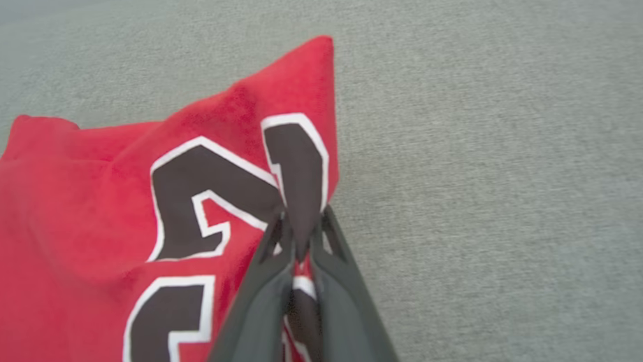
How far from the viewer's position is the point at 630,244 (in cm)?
15.4

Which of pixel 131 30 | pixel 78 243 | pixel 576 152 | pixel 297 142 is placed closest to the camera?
pixel 297 142

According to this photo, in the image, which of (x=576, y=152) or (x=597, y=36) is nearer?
(x=576, y=152)

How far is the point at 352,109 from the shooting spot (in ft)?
0.643

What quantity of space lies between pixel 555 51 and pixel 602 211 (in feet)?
0.348

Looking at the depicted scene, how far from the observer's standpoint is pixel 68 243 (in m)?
0.132

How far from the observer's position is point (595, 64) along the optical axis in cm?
20.9

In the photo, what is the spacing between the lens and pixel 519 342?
0.137 meters

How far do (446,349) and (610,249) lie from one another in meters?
0.084

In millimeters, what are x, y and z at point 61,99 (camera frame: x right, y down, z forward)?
(-176, -56, 215)

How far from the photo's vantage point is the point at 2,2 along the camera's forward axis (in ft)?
1.756

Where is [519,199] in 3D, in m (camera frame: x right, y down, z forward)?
(0.091, 0.008, 0.165)

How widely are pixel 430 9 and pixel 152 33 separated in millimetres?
203

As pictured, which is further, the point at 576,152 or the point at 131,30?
the point at 131,30

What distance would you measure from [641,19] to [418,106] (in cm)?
16.8

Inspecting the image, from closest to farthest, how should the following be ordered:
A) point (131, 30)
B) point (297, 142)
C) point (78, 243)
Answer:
point (297, 142) < point (78, 243) < point (131, 30)

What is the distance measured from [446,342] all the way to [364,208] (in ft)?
0.210

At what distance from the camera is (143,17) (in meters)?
0.268

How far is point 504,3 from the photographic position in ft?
0.792

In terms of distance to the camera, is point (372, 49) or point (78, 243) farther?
point (372, 49)

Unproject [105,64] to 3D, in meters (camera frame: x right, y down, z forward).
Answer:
(-0.155, -0.084, 0.233)

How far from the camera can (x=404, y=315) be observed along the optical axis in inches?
5.63

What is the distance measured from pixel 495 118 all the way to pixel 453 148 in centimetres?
3.1
